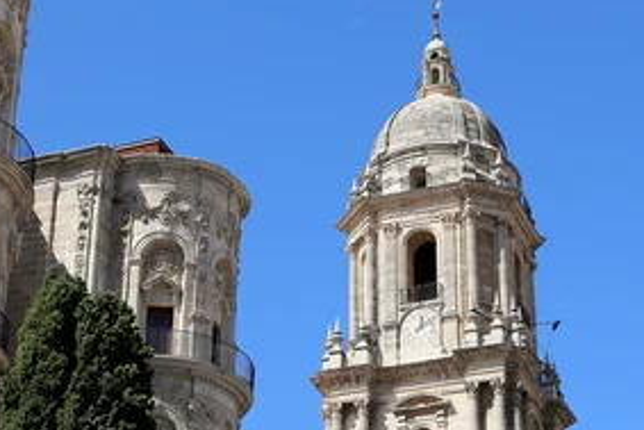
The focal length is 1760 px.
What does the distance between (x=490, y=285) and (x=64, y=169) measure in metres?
18.6

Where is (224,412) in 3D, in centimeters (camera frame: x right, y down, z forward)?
(-223, 451, 4015)

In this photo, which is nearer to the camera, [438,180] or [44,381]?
[44,381]

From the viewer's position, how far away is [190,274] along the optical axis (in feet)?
133

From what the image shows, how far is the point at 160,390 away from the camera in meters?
39.2

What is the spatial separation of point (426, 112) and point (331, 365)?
33.8ft

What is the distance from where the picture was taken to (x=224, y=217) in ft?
137

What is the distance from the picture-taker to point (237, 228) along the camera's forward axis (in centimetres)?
4245

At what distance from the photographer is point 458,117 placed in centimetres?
5973

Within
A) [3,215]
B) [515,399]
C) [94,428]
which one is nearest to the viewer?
[94,428]

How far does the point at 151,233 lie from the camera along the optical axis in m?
40.8

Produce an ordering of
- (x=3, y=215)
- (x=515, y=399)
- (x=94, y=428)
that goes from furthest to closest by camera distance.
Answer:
1. (x=515, y=399)
2. (x=3, y=215)
3. (x=94, y=428)

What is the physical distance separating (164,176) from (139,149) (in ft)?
5.85

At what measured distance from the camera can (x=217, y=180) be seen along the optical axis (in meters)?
41.9

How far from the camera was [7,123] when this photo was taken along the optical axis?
3695 centimetres

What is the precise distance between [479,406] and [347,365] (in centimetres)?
466

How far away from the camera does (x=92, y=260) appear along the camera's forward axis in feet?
131

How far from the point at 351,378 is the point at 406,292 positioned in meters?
3.53

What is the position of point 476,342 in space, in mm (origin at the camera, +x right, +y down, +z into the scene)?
(4711, 3883, 53341)

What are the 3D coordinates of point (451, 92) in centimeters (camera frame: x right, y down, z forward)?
(463, -439, 6274)

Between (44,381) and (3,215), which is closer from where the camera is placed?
(44,381)

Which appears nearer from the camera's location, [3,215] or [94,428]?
[94,428]

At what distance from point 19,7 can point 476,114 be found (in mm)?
25597
